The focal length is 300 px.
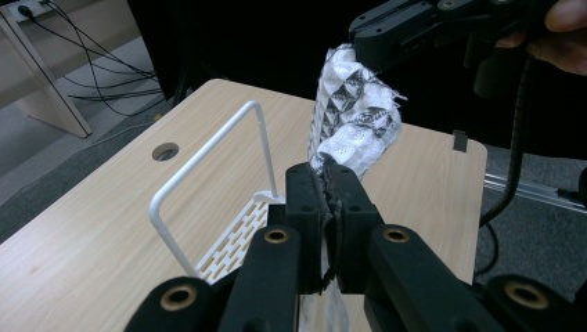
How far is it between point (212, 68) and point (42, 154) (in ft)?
3.17

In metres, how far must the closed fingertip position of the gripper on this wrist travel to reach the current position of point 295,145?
0.43

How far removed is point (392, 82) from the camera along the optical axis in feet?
3.58

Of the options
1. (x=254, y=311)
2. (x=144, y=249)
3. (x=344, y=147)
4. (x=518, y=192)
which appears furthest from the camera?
(x=518, y=192)

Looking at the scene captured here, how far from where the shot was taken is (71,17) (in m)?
1.33

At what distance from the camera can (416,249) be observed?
6.4 cm

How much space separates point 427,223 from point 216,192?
0.31 metres

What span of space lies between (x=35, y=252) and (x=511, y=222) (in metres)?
1.40

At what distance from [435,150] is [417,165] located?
0.05 metres

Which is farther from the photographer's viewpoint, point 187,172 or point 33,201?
point 33,201

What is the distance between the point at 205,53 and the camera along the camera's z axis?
1.47 metres

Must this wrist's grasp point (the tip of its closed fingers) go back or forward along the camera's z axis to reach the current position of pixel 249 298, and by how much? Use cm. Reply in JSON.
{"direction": "back", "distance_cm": 6.1}

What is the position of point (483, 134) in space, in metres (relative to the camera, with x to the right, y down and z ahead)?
(0.735, -0.117, 1.142)

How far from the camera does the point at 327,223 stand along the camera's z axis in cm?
8.1

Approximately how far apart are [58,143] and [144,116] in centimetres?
44.2

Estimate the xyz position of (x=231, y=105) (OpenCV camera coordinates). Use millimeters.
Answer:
(-128, -126, 636)

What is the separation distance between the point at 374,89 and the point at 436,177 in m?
0.38

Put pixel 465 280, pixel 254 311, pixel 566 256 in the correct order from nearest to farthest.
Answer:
1. pixel 254 311
2. pixel 465 280
3. pixel 566 256

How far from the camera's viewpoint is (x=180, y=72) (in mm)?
1478

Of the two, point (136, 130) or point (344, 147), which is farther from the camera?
point (136, 130)

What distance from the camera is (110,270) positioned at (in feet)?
1.28

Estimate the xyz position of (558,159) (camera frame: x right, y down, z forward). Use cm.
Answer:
(119.6, -2.5, 133.4)

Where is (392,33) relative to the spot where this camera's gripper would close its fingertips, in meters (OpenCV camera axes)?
(0.041, -0.075, 0.042)

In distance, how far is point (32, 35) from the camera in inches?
48.99

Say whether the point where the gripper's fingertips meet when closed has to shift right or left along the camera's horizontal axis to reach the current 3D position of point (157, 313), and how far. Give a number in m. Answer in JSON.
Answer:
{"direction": "left", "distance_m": 0.033}

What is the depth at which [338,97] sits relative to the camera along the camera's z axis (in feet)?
0.51
